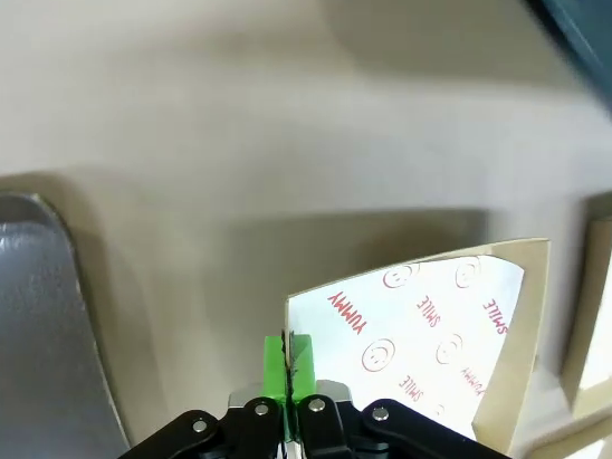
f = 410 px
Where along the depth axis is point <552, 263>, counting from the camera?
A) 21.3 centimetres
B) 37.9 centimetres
A)
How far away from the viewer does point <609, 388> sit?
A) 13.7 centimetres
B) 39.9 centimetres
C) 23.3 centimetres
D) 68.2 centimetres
C)
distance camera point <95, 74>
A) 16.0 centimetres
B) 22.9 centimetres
A)
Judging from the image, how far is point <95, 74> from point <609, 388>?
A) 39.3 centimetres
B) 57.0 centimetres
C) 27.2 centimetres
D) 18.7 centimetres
A)
